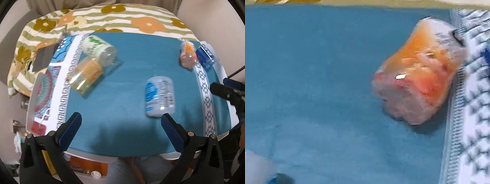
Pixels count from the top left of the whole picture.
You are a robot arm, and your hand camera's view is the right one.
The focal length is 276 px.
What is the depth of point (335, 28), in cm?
32.1
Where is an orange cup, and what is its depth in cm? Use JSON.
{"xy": [418, 74], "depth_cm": 20.4}
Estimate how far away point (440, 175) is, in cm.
22.4
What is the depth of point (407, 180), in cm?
22.8
